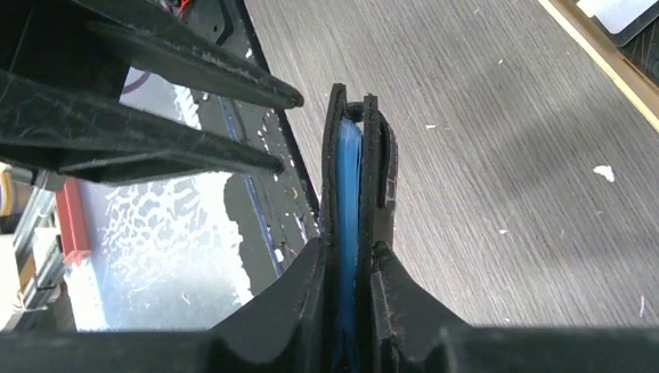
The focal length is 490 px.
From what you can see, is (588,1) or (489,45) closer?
(588,1)

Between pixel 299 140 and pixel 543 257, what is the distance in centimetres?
21.0

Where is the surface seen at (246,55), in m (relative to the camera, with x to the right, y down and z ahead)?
(-0.072, -0.116, 0.441)

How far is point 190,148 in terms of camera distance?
16.1cm

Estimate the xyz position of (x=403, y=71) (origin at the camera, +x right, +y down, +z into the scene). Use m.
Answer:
(0.048, -0.075, 0.319)

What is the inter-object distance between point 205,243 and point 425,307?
0.43 metres

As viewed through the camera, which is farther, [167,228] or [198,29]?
[167,228]

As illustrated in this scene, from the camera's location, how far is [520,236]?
263mm

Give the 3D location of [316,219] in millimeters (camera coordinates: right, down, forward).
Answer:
(-9, 26, 383)

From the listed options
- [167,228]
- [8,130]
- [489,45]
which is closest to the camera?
[8,130]

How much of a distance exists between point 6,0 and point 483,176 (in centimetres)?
23.0

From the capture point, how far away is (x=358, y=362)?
111 mm

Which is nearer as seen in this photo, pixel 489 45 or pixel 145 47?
pixel 145 47

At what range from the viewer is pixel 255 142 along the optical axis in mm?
436

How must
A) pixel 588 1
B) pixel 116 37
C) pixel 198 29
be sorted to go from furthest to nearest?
pixel 198 29 > pixel 588 1 > pixel 116 37

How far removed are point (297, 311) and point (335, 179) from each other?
0.04 m

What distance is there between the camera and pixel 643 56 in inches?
8.16

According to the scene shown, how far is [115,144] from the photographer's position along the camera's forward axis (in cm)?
15.1

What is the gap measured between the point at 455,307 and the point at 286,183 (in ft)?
0.57

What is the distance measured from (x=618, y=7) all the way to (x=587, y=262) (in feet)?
0.40

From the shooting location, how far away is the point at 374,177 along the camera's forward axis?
117mm

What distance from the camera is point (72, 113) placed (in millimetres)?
144

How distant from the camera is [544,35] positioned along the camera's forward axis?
0.25 meters
